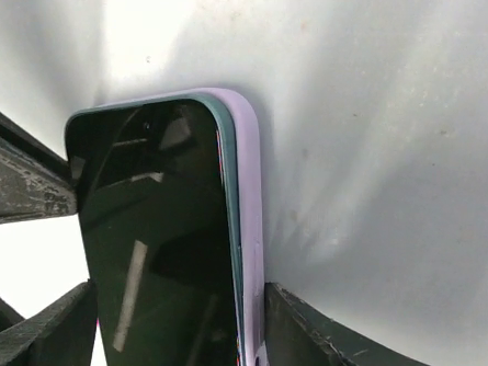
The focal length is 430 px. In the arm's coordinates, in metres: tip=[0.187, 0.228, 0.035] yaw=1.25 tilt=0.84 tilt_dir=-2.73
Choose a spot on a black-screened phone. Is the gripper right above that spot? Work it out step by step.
Black-screened phone: at (156, 283)
Where the gripper would land: (179, 290)
Error right in the image ~ -0.009 m
Error up in the image ~ 0.001 m
Image right, in the arm's axes = (cos(yaw), sin(yaw)) = (cos(1.25), sin(1.25)) = (0.315, 0.949)
Image up, in the arm's axes = (-sin(yaw), cos(yaw)) = (-0.949, 0.315)
Move = error right * image right + error up * image up = -0.009 * (0.315, 0.949) + 0.001 * (-0.949, 0.315) = (-0.004, -0.008) m
New position = tip + move = (0.187, 0.228) + (-0.004, -0.008) = (0.183, 0.220) m
Length of the move = sqrt((-0.004)**2 + (-0.008)**2) = 0.009 m
Lined up (within 0.02 m)? 0.009 < 0.02, so yes
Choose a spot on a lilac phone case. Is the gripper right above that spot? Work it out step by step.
Lilac phone case: at (252, 250)
Where the gripper would land: (179, 290)
Error right in the image ~ 0.025 m
Error up in the image ~ 0.018 m
Image right, in the arm's axes = (cos(yaw), sin(yaw)) = (cos(1.25), sin(1.25)) = (0.315, 0.949)
Image up, in the arm's axes = (-sin(yaw), cos(yaw)) = (-0.949, 0.315)
Move = error right * image right + error up * image up = 0.025 * (0.315, 0.949) + 0.018 * (-0.949, 0.315) = (-0.009, 0.029) m
New position = tip + move = (0.187, 0.228) + (-0.009, 0.029) = (0.178, 0.257) m
Length of the move = sqrt((-0.009)**2 + 0.029**2) = 0.030 m
Lined up (within 0.02 m)? 0.030 >= 0.02, so no
